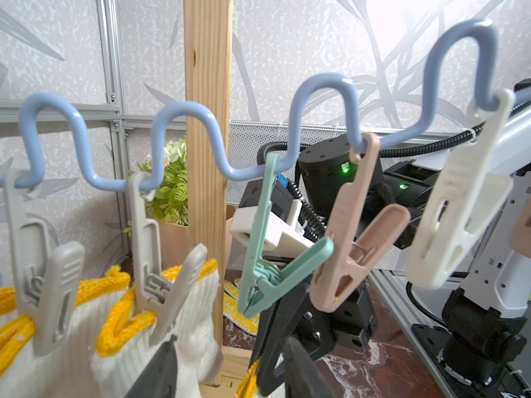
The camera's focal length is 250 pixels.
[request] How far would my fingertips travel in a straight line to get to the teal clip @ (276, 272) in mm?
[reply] 44mm in a straight line.
